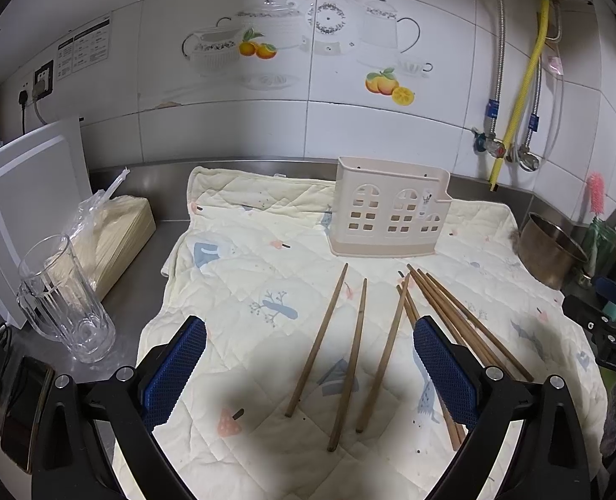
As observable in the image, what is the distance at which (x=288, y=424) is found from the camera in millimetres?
191

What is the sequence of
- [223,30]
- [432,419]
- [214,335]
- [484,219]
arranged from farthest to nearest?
[484,219]
[223,30]
[214,335]
[432,419]

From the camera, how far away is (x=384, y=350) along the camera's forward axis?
0.869 feet

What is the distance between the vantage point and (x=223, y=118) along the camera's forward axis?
0.405 metres

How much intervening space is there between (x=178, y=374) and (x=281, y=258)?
1.027 ft

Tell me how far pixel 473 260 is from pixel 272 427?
1.423 feet

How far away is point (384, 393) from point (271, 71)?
19.22 inches

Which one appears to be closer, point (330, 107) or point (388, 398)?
point (388, 398)

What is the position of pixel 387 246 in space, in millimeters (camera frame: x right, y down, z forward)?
(126, -5, 401)

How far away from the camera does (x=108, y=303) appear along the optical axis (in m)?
0.285

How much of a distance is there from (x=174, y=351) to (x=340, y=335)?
0.748 feet

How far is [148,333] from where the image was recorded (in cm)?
23.8

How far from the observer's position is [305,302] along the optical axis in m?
0.319

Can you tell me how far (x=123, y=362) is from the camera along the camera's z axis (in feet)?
0.725

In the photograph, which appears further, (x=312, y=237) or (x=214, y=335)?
(x=312, y=237)

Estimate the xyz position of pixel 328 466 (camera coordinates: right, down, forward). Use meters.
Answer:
(0.017, 0.180, 0.159)

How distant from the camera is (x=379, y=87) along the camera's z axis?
38.8 cm

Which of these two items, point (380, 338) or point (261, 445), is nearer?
point (261, 445)

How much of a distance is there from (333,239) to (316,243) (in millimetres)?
34

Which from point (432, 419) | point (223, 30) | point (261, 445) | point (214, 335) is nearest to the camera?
point (261, 445)

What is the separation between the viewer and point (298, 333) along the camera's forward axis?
10.98 inches

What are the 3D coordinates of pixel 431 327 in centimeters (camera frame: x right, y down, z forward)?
(5.1, 3.2, 9.5)

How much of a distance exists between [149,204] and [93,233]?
0.454 feet
